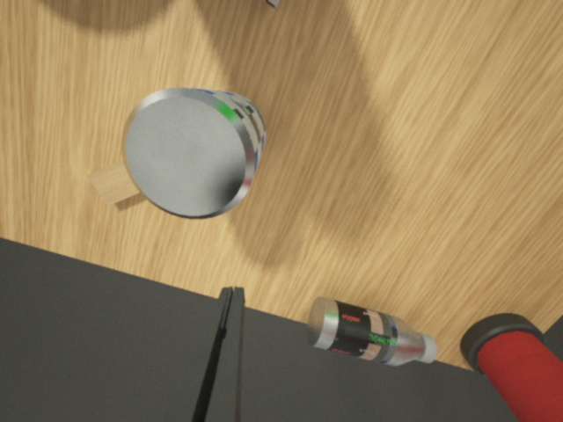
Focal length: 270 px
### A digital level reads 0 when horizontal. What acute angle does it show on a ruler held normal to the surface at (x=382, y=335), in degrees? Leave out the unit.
44

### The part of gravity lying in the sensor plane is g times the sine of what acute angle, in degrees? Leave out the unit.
23

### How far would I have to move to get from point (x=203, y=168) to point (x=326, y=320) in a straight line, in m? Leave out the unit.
0.211

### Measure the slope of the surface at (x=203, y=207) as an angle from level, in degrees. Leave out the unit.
0

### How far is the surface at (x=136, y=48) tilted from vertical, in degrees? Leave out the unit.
90

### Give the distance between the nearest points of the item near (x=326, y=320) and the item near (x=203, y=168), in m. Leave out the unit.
0.162

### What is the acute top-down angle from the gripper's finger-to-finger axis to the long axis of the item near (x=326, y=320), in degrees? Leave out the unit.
18

